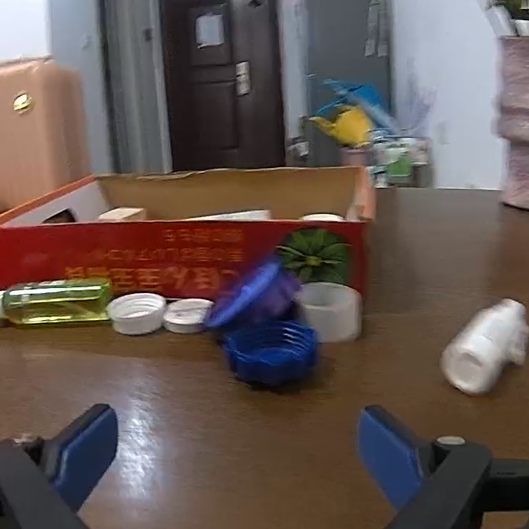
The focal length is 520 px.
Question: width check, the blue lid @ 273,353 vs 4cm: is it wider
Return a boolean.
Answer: True

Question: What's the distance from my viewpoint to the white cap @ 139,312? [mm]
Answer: 366mm.

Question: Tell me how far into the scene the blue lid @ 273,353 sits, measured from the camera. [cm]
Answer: 28.6cm.

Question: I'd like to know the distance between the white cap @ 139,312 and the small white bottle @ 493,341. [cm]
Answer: 23.8cm.

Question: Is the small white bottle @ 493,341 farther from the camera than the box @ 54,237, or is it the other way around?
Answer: The box.

